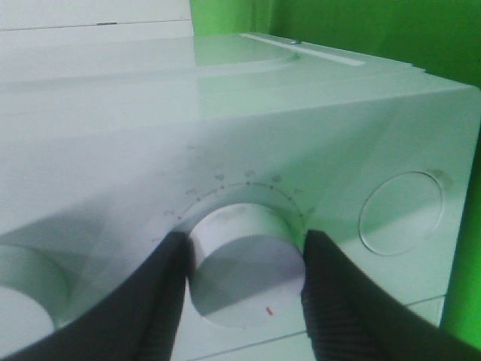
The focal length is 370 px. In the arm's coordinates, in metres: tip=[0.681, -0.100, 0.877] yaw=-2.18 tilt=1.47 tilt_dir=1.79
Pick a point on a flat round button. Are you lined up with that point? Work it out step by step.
Flat round button: pixel (402, 214)
Spot straight below the gripper: (241, 264)
Gap right in the image ≈ -0.009 m (as if seen from straight overhead; perspective puts the point's pixel right of the landing spot)
Gap up in the image ≈ -0.004 m
Image right, in the arm's axes = (cos(yaw), sin(yaw)) = (cos(-2.18), sin(-2.18)) = (-0.572, -0.820)
Image up, in the arm's axes = (-sin(yaw), cos(yaw)) = (0.820, -0.572)
Move = gap right · image right + gap up · image up = -0.009 · (-0.572, -0.820) + (-0.004) · (0.820, -0.572) = (0.002, 0.010) m
Goal = tip + move = (0.681, -0.100) + (0.002, 0.010) = (0.683, -0.090) m
Distance to move = √(0.002² + 0.010²) = 0.010 m
Lined up (within 0.02 m)? 0.010 < 0.02, so yes
